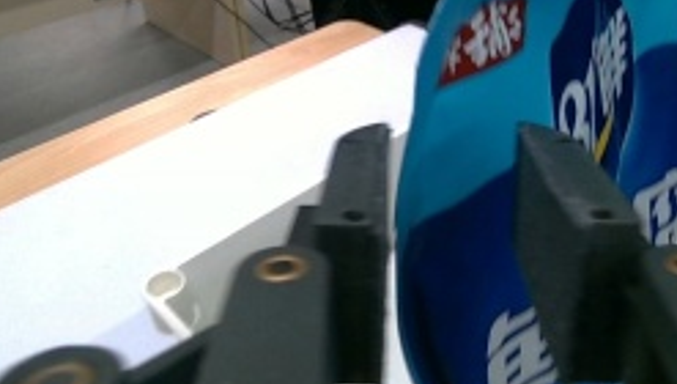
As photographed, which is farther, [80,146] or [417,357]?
[80,146]

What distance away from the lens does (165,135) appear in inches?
20.12

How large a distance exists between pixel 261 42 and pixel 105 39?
58.0 centimetres

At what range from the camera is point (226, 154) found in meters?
0.485

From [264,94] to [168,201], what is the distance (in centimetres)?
15.8

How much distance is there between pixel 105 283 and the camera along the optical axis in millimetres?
386

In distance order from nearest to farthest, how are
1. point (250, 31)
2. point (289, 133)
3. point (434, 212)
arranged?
point (434, 212) → point (289, 133) → point (250, 31)

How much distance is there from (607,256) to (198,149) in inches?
17.61

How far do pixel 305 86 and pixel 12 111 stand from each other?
143.2 centimetres

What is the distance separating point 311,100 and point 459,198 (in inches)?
16.55

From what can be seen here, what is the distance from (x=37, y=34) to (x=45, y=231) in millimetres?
1934

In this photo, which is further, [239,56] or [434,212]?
[239,56]

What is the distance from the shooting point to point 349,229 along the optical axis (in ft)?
0.251

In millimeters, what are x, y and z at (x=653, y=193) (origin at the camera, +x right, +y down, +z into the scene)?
(110, 1, 198)

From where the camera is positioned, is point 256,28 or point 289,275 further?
point 256,28

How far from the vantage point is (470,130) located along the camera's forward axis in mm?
135

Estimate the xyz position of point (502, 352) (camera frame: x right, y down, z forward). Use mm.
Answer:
(44, 42, 159)

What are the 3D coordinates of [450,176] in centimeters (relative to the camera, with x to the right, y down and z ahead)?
(2.6, -0.4, 13.5)

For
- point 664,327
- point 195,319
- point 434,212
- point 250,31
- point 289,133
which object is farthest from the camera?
point 250,31

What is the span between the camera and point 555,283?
3.22 inches

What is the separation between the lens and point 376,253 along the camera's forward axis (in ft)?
0.252

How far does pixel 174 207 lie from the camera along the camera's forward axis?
0.439 metres

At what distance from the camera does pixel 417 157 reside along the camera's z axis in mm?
128
